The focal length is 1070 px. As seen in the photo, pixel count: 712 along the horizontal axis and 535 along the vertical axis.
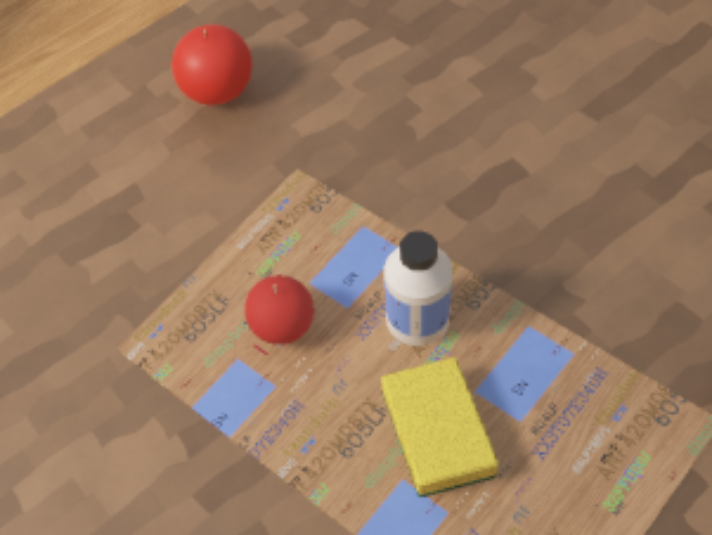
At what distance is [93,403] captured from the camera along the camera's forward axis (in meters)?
0.915

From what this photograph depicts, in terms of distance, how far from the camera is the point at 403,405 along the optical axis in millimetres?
874

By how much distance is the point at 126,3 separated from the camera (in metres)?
2.238

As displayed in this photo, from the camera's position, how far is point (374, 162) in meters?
1.049

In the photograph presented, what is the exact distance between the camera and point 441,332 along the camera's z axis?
93.1cm

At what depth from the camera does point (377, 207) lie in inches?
40.13
